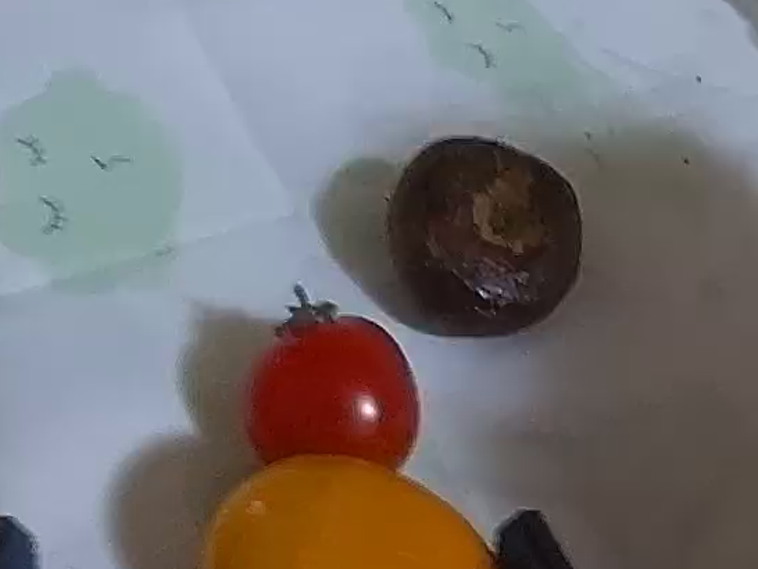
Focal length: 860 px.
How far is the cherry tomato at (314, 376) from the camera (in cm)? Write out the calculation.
Physical span ≈ 2.6 cm
Edge pixels: (250, 374), (415, 380)
Apparent span = sqrt((415 - 250)^2 + (380 - 374)^2) = 165 px
Distance from the camera = focal length * physical span / apparent span = 860 * 2.6 / 165 = 13.6 cm
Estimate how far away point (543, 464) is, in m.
0.147
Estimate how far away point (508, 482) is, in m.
0.145
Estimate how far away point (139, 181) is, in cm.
18.7
